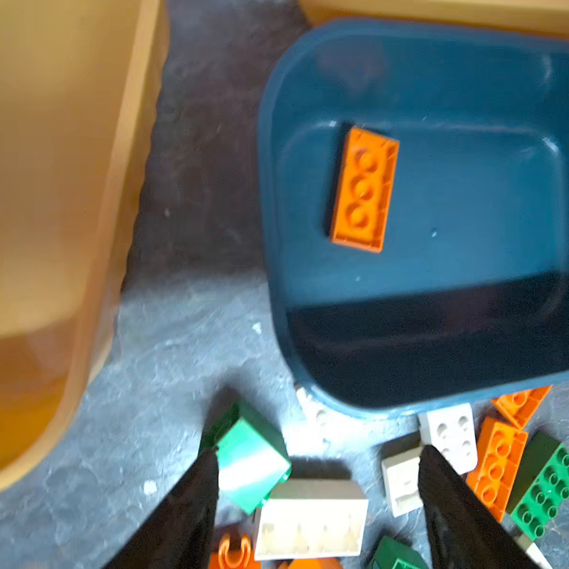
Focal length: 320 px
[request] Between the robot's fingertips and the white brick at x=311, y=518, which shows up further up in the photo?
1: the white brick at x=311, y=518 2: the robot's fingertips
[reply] 2
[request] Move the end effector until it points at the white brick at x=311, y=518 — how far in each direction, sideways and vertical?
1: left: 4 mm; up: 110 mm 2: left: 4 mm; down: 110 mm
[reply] 2
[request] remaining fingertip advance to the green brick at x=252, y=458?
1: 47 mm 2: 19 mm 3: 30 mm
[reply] 1
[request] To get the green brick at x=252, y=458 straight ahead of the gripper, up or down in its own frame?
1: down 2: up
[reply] 1
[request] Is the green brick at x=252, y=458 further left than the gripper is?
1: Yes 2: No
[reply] 1
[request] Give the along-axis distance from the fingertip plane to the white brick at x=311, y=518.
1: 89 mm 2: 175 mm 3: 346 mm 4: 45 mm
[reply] 4
